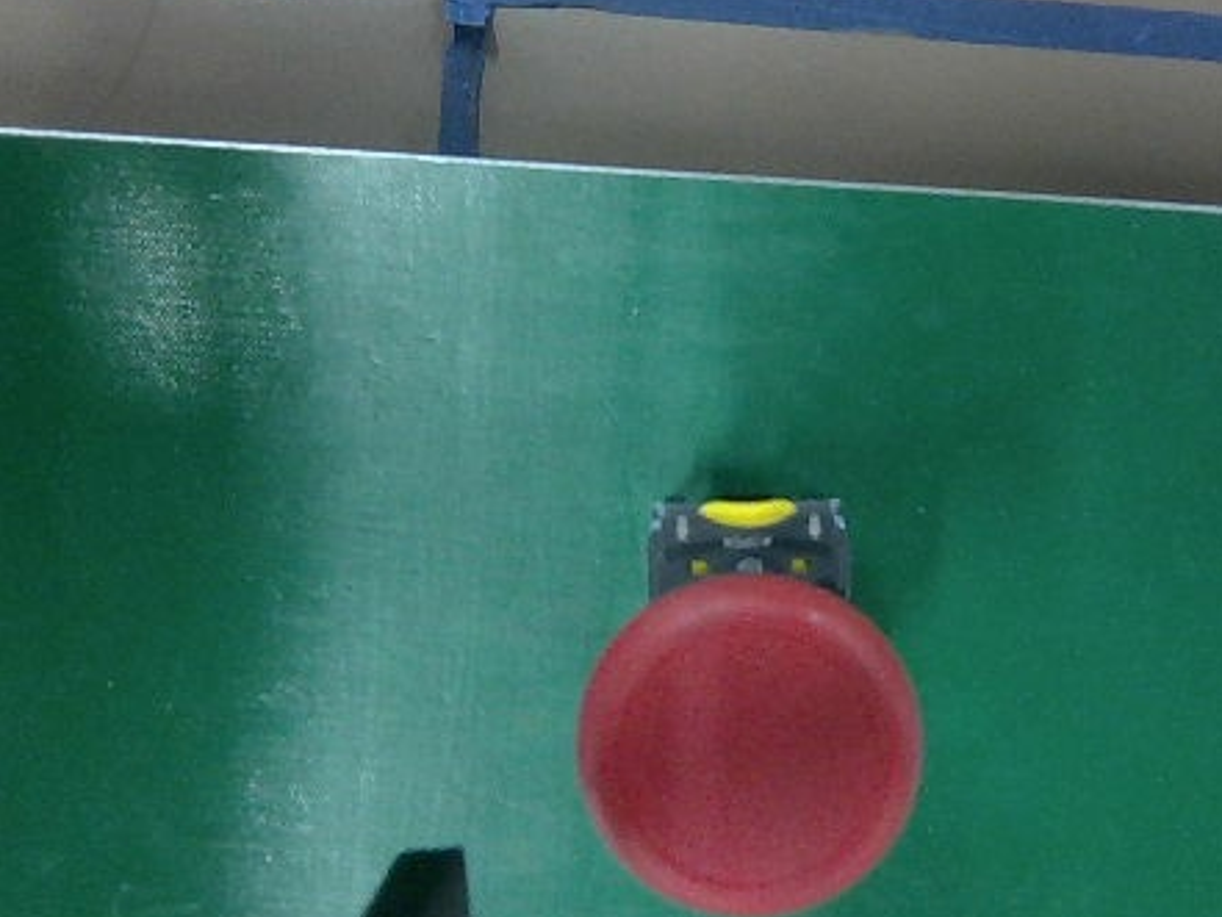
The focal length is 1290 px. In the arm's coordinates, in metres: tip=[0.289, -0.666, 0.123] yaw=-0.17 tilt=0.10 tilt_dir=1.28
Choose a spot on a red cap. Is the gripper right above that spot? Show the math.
Red cap: at (746, 724)
Where the gripper would land: (839, 812)
Error right in the picture ≈ -0.013 m
Error up in the picture ≈ 0.013 m
Picture right, in the arm's axes = (cos(yaw), sin(yaw)) = (cos(-0.17), sin(-0.17)) = (0.986, -0.169)
Picture up, in the arm's axes = (-sin(yaw), cos(yaw)) = (0.169, 0.986)
Move = error right × picture right + error up × picture up = -0.013 × (0.986, -0.169) + 0.013 × (0.169, 0.986) = (-0.011, 0.015) m
New position = tip + move = (0.289, -0.666) + (-0.011, 0.015) = (0.278, -0.651) m
Length of the move = √((-0.011)² + 0.015²) = 0.019 m
Lined up (within 0.02 m)? 0.019 < 0.02, so yes
